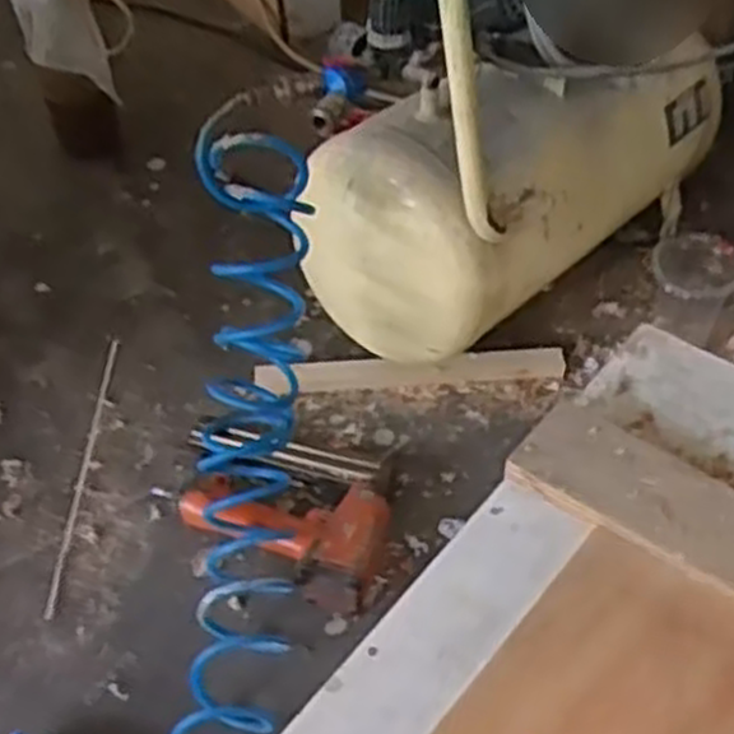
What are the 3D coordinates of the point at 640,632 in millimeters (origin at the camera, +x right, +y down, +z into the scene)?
(165, 160, 604)

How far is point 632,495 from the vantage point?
66.9 cm

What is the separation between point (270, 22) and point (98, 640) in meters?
0.921

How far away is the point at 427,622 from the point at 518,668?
0.064 meters

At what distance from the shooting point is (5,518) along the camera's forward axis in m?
0.951

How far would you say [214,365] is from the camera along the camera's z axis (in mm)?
1091

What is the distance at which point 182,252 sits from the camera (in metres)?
1.198

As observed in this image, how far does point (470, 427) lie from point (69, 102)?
0.634 meters

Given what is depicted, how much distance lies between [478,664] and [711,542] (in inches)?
6.71

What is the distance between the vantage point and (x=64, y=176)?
1257 millimetres

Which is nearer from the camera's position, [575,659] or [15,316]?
[575,659]

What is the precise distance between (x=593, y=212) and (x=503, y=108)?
13.7 cm

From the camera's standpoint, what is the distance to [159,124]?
1314 millimetres

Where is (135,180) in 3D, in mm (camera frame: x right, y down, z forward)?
(-288, -231, 1281)

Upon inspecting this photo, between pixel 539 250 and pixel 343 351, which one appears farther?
pixel 343 351

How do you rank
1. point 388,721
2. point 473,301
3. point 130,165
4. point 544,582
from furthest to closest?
point 130,165, point 473,301, point 544,582, point 388,721

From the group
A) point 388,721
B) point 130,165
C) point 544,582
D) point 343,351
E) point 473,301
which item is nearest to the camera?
point 388,721

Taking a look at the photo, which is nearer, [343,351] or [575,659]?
[575,659]

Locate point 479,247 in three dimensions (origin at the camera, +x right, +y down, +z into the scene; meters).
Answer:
(0.096, -0.101, 0.877)

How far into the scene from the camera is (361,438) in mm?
1011

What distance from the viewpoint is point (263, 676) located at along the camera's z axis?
82.1 cm

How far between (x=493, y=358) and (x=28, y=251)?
1.834 ft

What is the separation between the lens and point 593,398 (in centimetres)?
75.6
